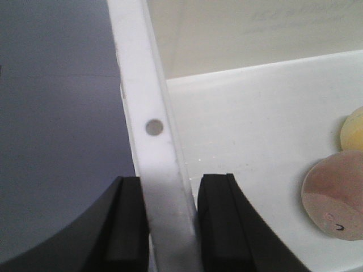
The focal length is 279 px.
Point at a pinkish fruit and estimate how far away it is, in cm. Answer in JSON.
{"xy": [334, 198], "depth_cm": 25.4}
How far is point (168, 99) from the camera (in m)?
0.099
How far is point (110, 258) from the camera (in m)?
0.071
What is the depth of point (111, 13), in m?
0.107
